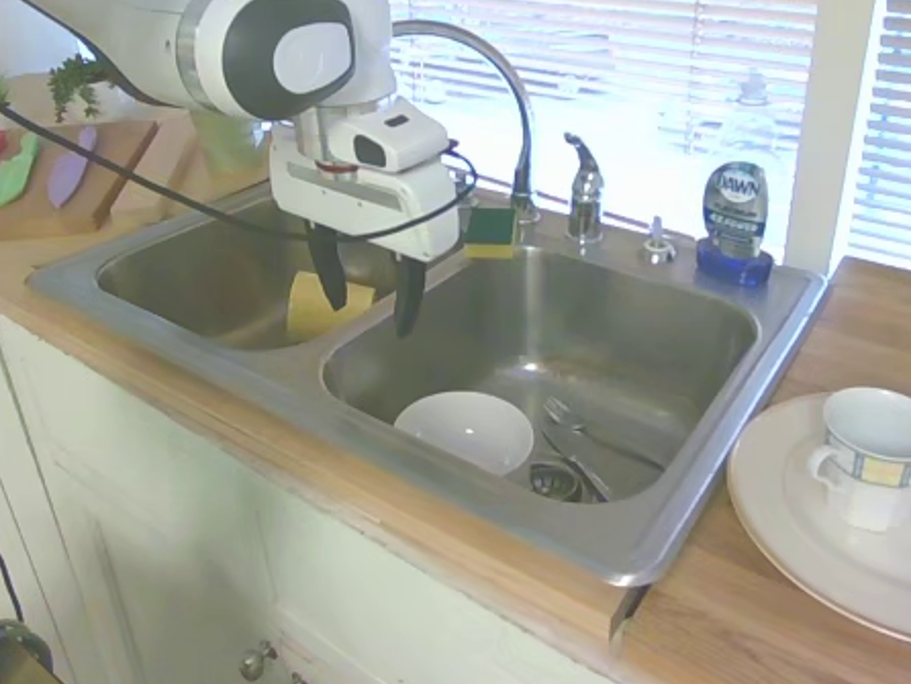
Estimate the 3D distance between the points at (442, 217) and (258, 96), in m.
0.177
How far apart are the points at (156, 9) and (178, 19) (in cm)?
2.8
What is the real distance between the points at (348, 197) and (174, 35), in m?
0.195
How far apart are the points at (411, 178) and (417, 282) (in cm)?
11.8
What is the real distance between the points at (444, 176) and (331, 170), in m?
0.095
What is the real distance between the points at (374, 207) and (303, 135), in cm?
8.1
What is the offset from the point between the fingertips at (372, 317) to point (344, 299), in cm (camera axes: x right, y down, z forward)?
-3.1, -1.6, 2.1
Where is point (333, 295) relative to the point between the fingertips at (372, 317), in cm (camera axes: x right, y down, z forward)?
-3.8, -2.0, 0.8
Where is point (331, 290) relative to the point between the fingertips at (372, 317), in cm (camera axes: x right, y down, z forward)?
-4.0, -2.4, 0.7
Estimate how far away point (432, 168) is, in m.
0.636
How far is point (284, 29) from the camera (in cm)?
52.1
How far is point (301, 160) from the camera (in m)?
0.699
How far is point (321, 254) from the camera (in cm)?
74.6
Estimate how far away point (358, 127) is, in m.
0.620
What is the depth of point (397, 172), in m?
0.605
